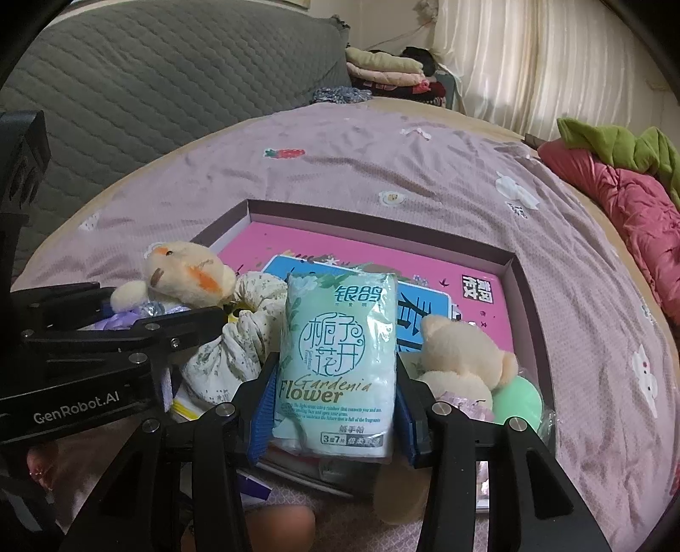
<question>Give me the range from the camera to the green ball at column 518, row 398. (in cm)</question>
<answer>10.3</answer>
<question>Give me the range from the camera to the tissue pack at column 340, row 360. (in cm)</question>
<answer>9.1</answer>
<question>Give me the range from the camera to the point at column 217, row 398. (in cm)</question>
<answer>11.3</answer>
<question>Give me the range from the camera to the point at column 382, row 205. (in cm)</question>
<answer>30.7</answer>
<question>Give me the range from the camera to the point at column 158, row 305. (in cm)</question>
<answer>11.6</answer>
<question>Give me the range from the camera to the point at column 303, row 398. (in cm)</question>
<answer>8.7</answer>
